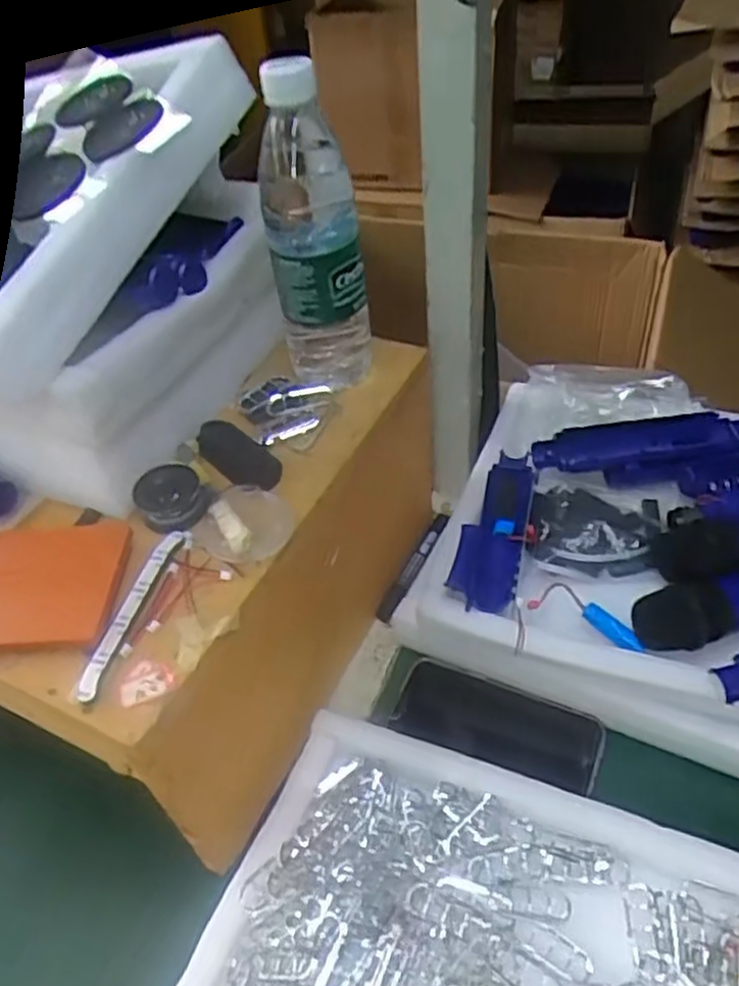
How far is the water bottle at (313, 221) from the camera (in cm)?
52.9
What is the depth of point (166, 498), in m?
0.48
